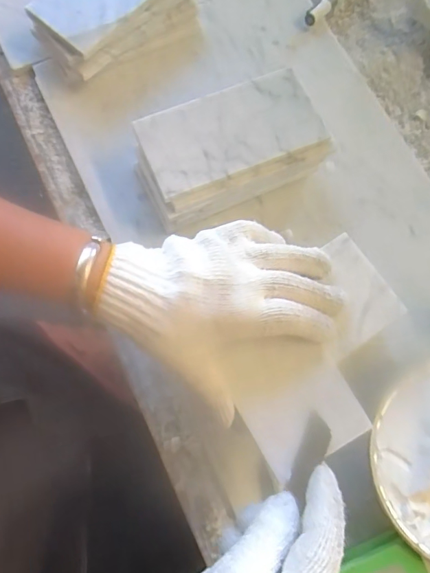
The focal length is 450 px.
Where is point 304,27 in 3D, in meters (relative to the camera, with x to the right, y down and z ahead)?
(0.092, -0.269, 0.477)

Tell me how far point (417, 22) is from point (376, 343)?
359 mm

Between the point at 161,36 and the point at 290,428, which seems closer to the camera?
the point at 290,428

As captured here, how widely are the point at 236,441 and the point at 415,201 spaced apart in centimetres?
28.2

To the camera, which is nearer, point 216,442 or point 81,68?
point 216,442

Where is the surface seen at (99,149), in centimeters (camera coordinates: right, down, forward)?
(-11.2, -13.1, 42.3)

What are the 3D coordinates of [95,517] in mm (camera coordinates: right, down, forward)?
(-118, 227, 433)

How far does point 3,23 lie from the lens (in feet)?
1.428

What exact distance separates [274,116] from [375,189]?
127 mm

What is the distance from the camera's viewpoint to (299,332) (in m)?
0.310

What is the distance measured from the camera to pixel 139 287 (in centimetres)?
28.2

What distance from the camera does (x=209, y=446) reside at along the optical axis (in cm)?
37.1

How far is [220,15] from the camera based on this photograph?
47.8 cm

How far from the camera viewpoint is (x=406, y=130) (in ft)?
1.548

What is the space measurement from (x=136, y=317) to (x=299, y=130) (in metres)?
0.221

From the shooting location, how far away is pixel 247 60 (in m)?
0.470

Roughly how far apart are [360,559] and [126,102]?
44.0cm

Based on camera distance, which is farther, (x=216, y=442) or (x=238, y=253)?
(x=216, y=442)

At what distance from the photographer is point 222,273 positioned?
29.4 cm

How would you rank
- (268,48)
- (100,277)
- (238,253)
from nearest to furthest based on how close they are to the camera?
(100,277) → (238,253) → (268,48)

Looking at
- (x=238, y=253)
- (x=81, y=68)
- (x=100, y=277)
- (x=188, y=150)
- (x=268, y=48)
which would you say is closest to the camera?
(x=100, y=277)

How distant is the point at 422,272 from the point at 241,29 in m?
0.308

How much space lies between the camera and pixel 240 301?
11.44 inches
